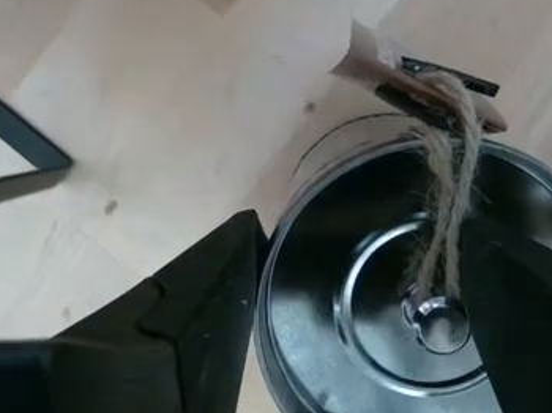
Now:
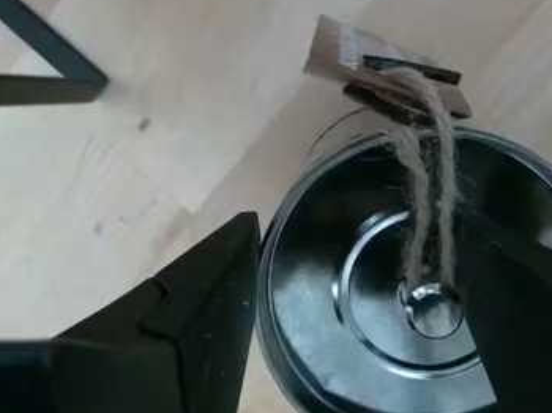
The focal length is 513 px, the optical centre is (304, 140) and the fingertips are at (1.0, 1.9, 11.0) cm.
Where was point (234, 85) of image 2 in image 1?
[203, 164]
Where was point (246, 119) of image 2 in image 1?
[216, 196]
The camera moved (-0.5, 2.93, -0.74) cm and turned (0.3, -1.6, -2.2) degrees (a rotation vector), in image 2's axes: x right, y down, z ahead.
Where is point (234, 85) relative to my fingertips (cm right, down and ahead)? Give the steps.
Match in image 1: (203, 164)
Lens distortion: small
Corrected for the turn = (203, 164) rotated by (-0.3, 1.6, 2.2) degrees = (217, 163)
Parallax in y = 163 − 85 = 78 px
Pixels from centre = 163 − 140 = 23 px
Depth = (focal length × move down − pixels from centre × move ahead) / parallax = (513 × 2.93 − 23 × (-0.74)) / 78 = (1503.09 − (-17.02)) / 78 = 1520.11 / 78 = 19.5 cm
Right of the camera = (x − centre x) × depth / focal length = (234 − 304) × 19.5 / 513 = -2.7 cm
Down from the camera = (y − centre y) × depth / focal length = (85 − 140) × 19.5 / 513 = -2.1 cm
From the fingertips = (right, down, depth) − fingertips = (-2.7, -2.1, 19.5) − (1.0, 1.9, 11.0) = (-3.7, -4.0, 8.5) cm
Is that point where the fingertips would close? no
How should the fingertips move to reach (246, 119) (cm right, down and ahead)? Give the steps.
Match in image 1: (216, 196)
Lens distortion: small
Corrected for the turn = (216, 196) rotated by (-0.3, 1.6, 2.2) degrees = (229, 195)
Parallax in y = 195 − 119 = 76 px
Pixels from centre = 195 − 140 = 55 px
Depth = (focal length × move down − pixels from centre × move ahead) / parallax = (513 × 2.93 − 55 × (-0.74)) / 76 = (1503.09 − (-40.7)) / 76 = 1543.79 / 76 = 20.3 cm
Right of the camera = (x − centre x) × depth / focal length = (246 − 304) × 20.3 / 513 = -2.3 cm
Down from the camera = (y − centre y) × depth / focal length = (119 − 140) × 20.3 / 513 = -0.8 cm
From the fingertips = (right, down, depth) − fingertips = (-2.3, -0.8, 20.3) − (1.0, 1.9, 11.0) = (-3.3, -2.7, 9.3) cm
Is that point where the fingertips would close? no
